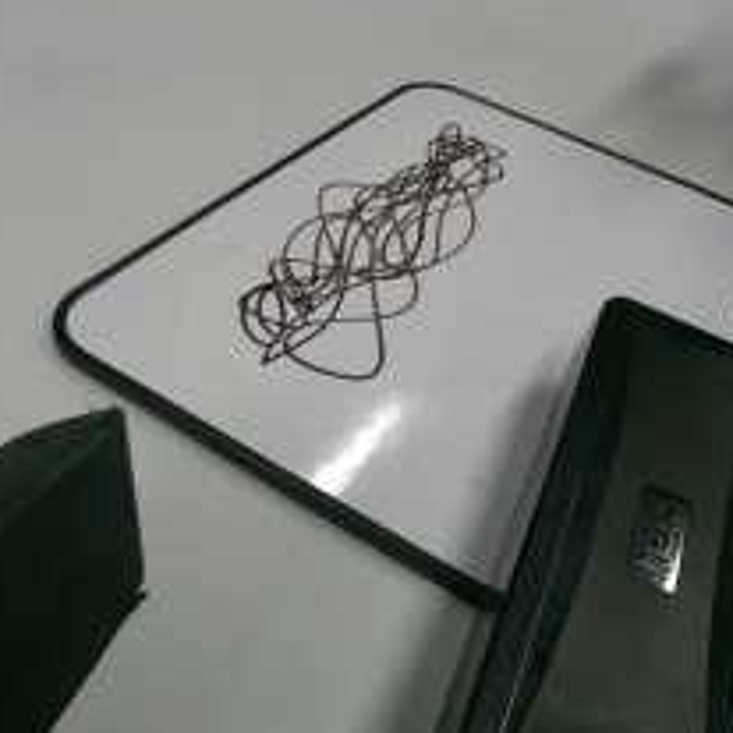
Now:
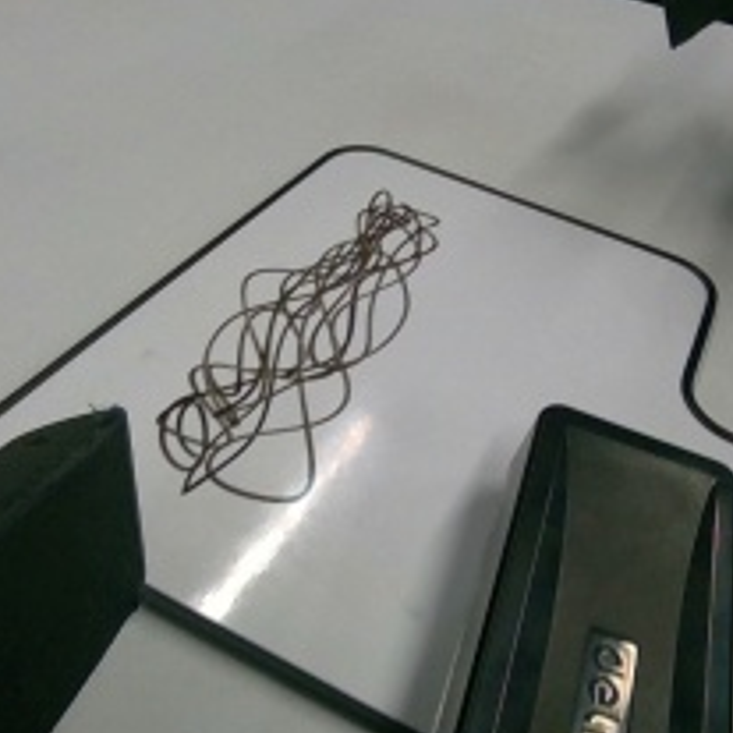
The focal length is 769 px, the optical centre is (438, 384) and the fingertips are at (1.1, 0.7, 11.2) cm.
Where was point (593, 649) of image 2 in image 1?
[648, 503]
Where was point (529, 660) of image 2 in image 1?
[589, 503]
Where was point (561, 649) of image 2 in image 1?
[619, 497]
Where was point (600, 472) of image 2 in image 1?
[659, 356]
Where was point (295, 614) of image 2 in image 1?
[364, 475]
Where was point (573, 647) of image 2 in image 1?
[630, 497]
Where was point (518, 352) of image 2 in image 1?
[578, 271]
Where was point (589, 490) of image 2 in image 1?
[649, 370]
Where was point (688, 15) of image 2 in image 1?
out of view
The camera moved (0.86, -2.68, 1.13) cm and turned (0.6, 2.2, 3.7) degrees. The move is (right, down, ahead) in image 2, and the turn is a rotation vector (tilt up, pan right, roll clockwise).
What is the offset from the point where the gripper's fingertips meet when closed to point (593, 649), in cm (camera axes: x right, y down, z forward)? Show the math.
In image 1: (648, 503)
Lens distortion: small
Corrected for the turn = (648, 503) rotated by (-0.6, -2.2, -3.7) degrees = (624, 497)
Disparity in y = 497 - 649 = -152 px
Pixels from centre = 497 - 384 = 113 px
Depth = (focal length * move down - pixels from centre * move ahead) / disparity = (769 * (-2.68) - 113 * 1.13) / (-152) = (-2060.92 - 127.69) / (-152) = -2188.61 / (-152) = 14.4 cm
Right of the camera = (x - centre x) * depth / focal length = (593 - 438) * 14.4 / 769 = 2.9 cm
Down from the camera = (y - centre y) * depth / focal length = (649 - 384) * 14.4 / 769 = 5.0 cm
Offset = (right, down, depth) - fingertips = (2.9, 5.0, 14.4) - (1.1, 0.7, 11.2) = (1.8, 4.3, 3.2) cm
If I closed now, would that point be between the fingertips? no
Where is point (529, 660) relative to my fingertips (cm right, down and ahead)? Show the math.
In image 1: (589, 503)
Lens distortion: small
Corrected for the turn = (589, 503) rotated by (-0.6, -2.2, -3.7) degrees = (566, 501)
Disparity in y = 501 - 660 = -159 px
Pixels from centre = 501 - 384 = 117 px
Depth = (focal length * move down - pixels from centre * move ahead) / disparity = (769 * (-2.68) - 117 * 1.13) / (-159) = (-2060.92 - 132.21) / (-159) = -2193.13 / (-159) = 13.8 cm
Right of the camera = (x - centre x) * depth / focal length = (529 - 438) * 13.8 / 769 = 1.6 cm
Down from the camera = (y - centre y) * depth / focal length = (660 - 384) * 13.8 / 769 = 5.0 cm
Offset = (right, down, depth) - fingertips = (1.6, 5.0, 13.8) - (1.1, 0.7, 11.2) = (0.5, 4.3, 2.6) cm
If I closed now, would that point be between the fingertips? no
